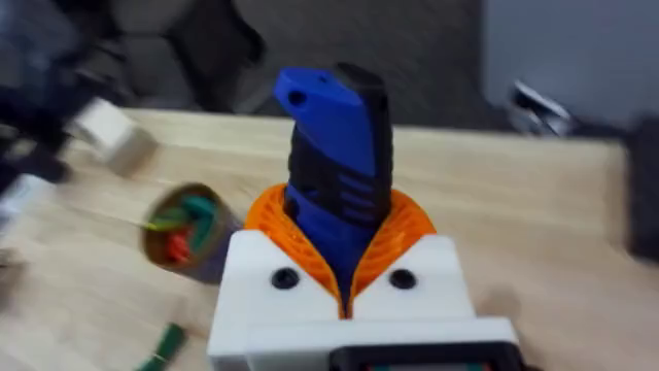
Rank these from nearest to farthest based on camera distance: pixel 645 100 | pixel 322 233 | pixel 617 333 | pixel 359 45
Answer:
pixel 322 233
pixel 617 333
pixel 645 100
pixel 359 45

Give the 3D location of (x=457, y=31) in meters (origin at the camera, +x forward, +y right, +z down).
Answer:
(2.143, 0.704, -0.846)

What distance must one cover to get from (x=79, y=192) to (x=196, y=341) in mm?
510

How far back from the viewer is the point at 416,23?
229.3cm

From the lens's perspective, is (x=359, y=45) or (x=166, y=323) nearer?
(x=166, y=323)

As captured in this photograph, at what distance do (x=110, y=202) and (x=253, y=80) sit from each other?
1805 mm

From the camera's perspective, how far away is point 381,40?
231.3 centimetres

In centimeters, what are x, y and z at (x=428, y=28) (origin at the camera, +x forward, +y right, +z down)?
(223.6, 56.3, -90.1)

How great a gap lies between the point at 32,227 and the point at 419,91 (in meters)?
1.707

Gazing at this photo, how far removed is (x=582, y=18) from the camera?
114.9cm

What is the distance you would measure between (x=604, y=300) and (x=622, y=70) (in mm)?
1066

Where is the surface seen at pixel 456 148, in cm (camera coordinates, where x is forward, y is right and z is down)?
(61.6, 20.1, -5.1)

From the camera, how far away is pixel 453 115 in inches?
71.72

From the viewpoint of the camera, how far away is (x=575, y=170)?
535 mm

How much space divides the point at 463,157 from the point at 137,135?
0.683 metres

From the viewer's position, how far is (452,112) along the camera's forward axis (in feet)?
6.025

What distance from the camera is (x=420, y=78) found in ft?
6.667

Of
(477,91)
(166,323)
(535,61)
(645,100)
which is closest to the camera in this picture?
(166,323)

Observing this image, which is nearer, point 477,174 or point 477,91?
point 477,174

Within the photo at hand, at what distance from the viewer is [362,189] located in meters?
0.170

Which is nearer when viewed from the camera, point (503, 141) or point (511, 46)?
point (503, 141)

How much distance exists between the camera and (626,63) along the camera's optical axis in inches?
45.64

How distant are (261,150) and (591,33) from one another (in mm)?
1100
